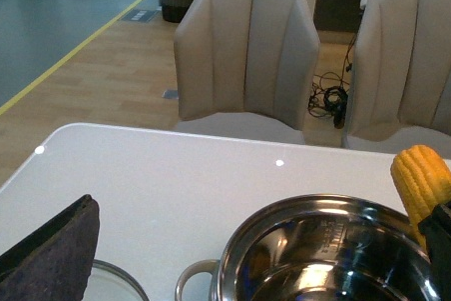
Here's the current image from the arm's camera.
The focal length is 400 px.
In this wrist-cam shot, is the dark felt-like slab near column 14, row 289 on the left or the right side of the fingers?

Left.

